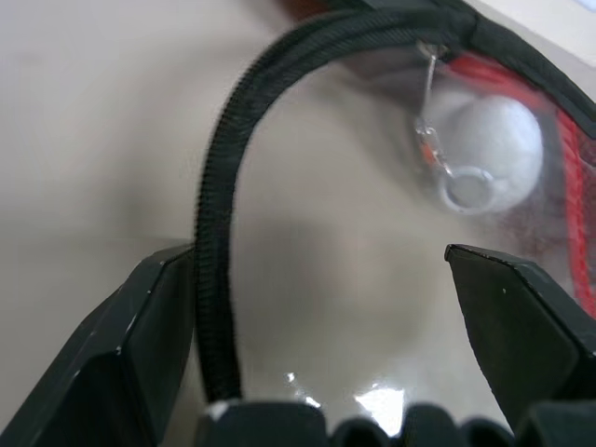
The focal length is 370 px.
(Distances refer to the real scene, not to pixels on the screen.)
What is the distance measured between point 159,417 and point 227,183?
0.162ft

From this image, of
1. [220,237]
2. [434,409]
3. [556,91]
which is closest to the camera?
[434,409]

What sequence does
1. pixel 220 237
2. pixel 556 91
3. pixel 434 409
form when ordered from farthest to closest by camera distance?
pixel 556 91 → pixel 220 237 → pixel 434 409

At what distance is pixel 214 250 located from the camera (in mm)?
81

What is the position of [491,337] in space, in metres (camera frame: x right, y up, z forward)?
(0.043, -0.025, 0.081)

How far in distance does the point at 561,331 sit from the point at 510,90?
93mm

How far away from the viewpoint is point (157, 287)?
0.069 meters

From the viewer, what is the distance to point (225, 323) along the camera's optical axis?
0.082m

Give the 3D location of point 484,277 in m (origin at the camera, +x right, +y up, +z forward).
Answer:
(0.044, -0.012, 0.086)

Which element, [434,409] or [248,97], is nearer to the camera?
[434,409]

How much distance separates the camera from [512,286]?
0.074 metres

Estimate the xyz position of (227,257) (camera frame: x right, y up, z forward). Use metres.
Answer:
(-0.016, -0.007, 0.084)

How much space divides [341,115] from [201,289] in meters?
0.086

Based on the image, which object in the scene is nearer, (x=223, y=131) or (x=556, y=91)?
(x=223, y=131)

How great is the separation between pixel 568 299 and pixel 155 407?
0.079 m

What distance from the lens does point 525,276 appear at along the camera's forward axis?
0.239ft

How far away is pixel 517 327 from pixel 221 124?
7.6 centimetres

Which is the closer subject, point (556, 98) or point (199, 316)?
point (199, 316)

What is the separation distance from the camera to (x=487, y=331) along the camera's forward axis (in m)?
0.083

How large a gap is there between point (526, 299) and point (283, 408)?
5.0 cm

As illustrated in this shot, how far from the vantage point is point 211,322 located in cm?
8.0

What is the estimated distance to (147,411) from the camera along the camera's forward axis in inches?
2.53

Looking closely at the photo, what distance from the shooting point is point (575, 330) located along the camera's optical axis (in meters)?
0.061
